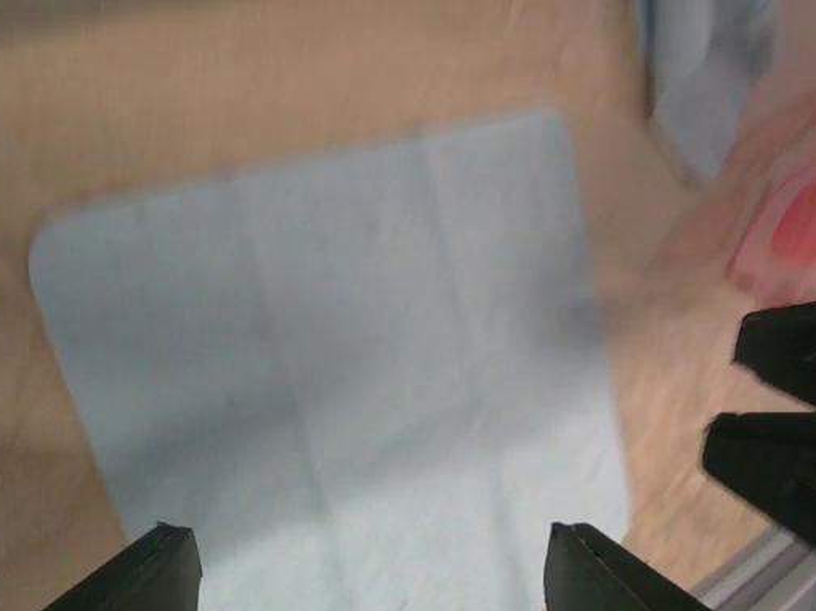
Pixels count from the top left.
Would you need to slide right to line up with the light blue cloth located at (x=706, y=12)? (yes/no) Yes
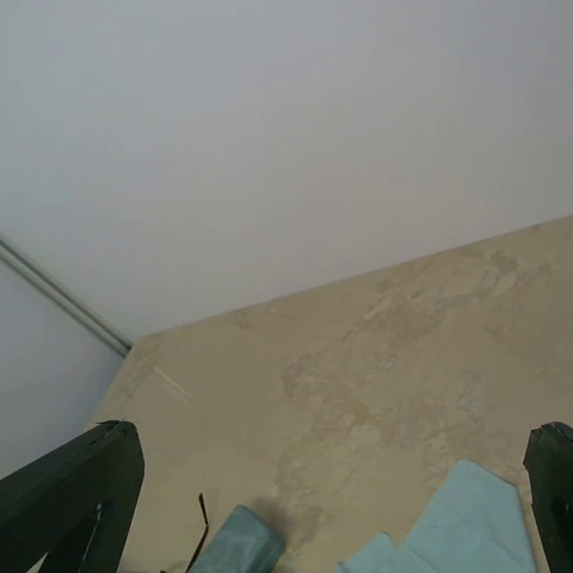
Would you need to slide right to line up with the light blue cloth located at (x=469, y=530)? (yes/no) Yes
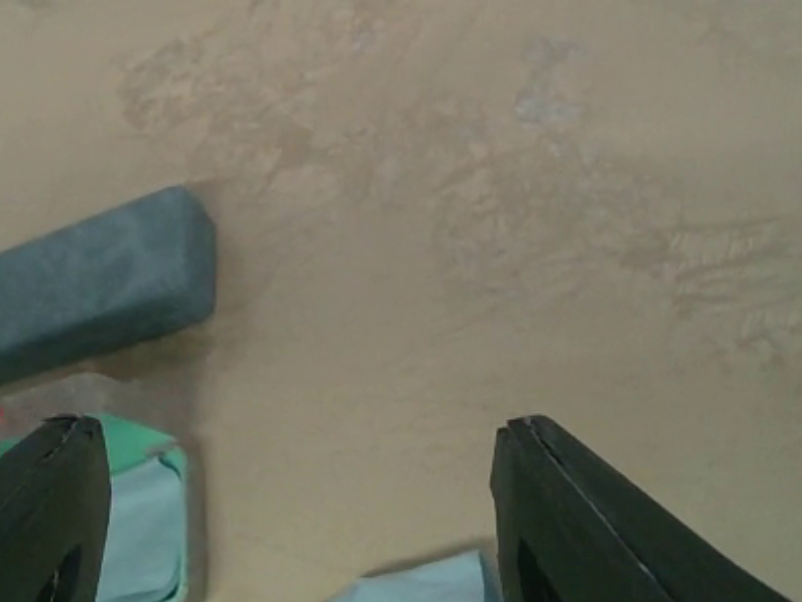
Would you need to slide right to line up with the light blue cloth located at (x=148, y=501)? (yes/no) No
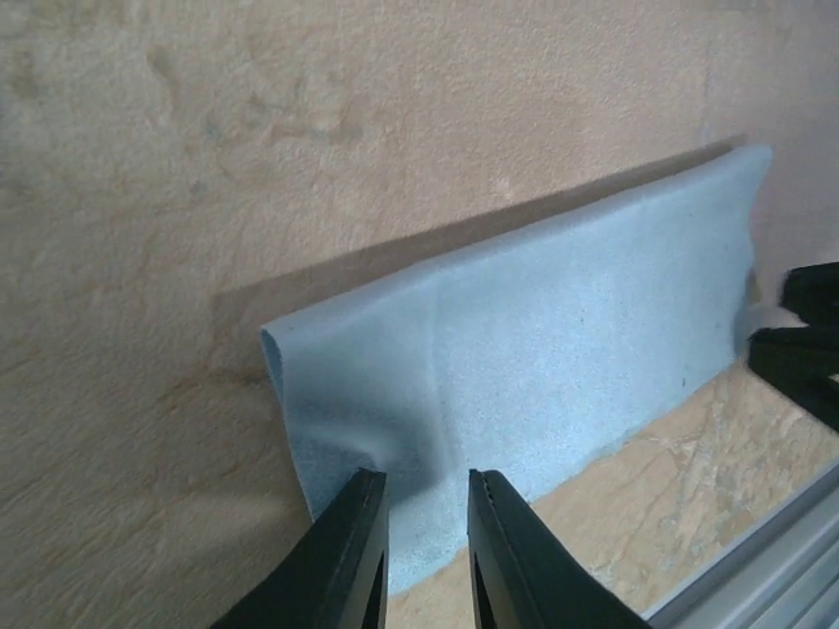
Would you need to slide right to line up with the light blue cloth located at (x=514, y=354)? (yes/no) Yes
